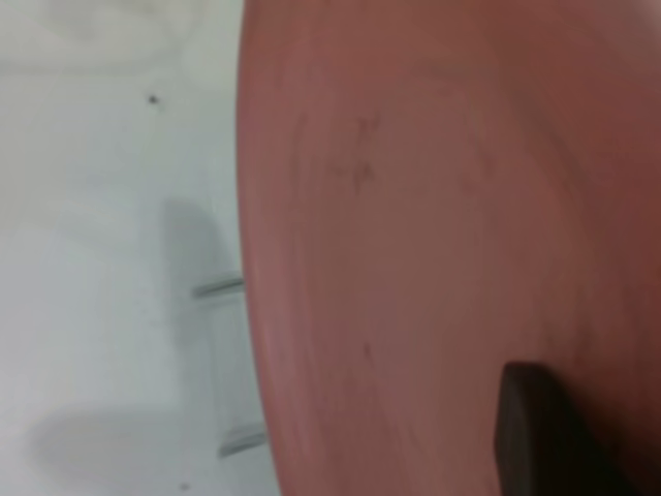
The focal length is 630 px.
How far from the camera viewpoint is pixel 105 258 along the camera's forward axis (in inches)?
13.31

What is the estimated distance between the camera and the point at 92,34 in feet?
1.19

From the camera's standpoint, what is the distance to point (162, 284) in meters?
0.35

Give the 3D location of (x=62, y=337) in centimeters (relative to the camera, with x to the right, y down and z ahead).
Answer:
(-13.3, 4.3, 32.1)

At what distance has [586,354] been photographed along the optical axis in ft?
0.37

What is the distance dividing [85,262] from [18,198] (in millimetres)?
46

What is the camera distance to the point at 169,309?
34.6 cm

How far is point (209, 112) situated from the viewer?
14.99 inches

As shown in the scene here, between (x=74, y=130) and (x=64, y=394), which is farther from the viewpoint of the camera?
(x=74, y=130)

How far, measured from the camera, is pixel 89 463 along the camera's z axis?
314mm

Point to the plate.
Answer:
[445, 227]

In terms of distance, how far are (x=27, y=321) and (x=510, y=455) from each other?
10.65 inches

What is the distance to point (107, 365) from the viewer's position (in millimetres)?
327

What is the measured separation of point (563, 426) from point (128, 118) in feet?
1.04

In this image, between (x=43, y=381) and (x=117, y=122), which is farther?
(x=117, y=122)

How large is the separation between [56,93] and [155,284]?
117mm

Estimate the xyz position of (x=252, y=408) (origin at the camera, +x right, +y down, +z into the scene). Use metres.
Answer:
(-0.041, 0.087, 0.353)

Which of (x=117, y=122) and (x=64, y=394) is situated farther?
(x=117, y=122)
